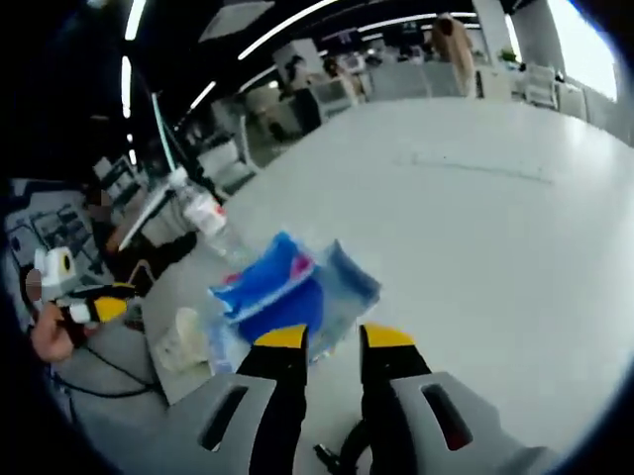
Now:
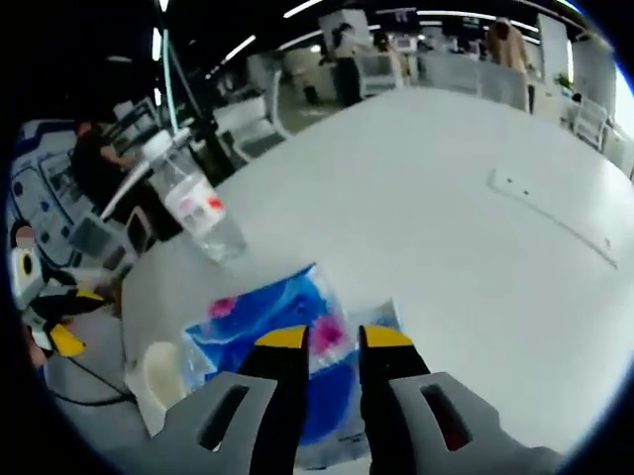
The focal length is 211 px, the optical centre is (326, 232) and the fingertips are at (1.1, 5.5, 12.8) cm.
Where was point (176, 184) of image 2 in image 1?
[193, 200]
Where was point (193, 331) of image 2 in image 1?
[215, 287]
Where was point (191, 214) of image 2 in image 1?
[205, 219]
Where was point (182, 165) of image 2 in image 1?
[195, 188]
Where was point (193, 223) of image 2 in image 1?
[206, 225]
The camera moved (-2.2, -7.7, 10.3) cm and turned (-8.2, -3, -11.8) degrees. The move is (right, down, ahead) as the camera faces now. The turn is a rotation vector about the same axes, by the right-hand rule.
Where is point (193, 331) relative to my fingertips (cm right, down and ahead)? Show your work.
Match in image 1: (215, 287)
Lens distortion: too large to triangulate
Depth by eye ≈ 14.1 cm
Right of the camera ≈ -11.5 cm
Down from the camera ≈ 8.5 cm
From the fingertips = (right, down, depth) − fingertips = (-11.5, 8.5, 14.1) − (1.1, 5.5, 12.8) = (-12.6, 3.0, 1.3) cm
Between the fingers? no
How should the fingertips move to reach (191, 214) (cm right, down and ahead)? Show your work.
Match in image 1: (205, 219)
Lens distortion: too large to triangulate
Depth by eye ≈ 17.7 cm
Right of the camera ≈ -13.4 cm
Down from the camera ≈ -1.8 cm
From the fingertips = (right, down, depth) − fingertips = (-13.4, -1.8, 17.7) − (1.1, 5.5, 12.8) = (-14.5, -7.3, 4.9) cm
Between the fingers? no
